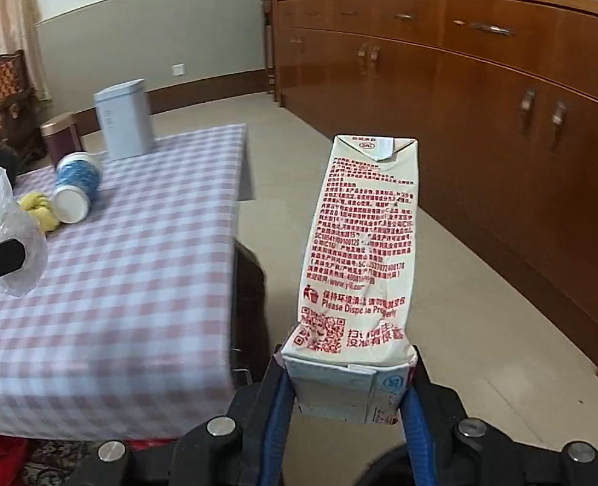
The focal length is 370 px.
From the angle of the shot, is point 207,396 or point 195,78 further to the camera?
point 195,78

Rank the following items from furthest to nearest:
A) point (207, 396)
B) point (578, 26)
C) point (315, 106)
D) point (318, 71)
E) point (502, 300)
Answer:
point (315, 106) > point (318, 71) > point (502, 300) > point (578, 26) > point (207, 396)

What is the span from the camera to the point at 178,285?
0.31m

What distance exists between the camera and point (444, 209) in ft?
3.60

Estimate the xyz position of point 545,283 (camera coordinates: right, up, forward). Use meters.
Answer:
(0.604, -0.095, 0.765)

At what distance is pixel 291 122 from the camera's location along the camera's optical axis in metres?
2.08

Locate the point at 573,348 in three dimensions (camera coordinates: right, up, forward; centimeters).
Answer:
(66.4, -25.5, 69.8)

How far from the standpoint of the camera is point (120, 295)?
303 mm

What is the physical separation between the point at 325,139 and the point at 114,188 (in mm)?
1461

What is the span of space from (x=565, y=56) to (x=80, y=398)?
3.009 feet

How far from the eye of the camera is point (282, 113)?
2247 millimetres

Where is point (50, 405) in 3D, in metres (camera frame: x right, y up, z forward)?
(-0.213, -0.130, 0.237)

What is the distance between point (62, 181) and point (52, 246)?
0.279ft

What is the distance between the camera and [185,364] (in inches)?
9.51

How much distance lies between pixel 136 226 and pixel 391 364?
373 millimetres

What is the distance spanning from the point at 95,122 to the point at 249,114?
1.25 m

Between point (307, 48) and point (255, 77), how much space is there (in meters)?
1.09

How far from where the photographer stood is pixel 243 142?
0.59m

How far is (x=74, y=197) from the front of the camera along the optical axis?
0.40 m

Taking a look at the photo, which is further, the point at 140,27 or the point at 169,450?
the point at 140,27

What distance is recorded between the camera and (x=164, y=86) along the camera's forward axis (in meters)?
2.49

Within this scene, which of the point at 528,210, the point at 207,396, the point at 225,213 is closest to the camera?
the point at 207,396

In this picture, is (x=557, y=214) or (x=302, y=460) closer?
(x=302, y=460)
